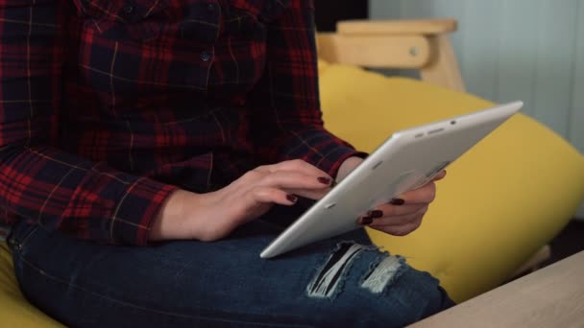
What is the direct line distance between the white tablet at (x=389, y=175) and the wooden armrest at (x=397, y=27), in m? roughly 1.1 m
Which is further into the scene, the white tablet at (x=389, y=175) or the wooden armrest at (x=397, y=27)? the wooden armrest
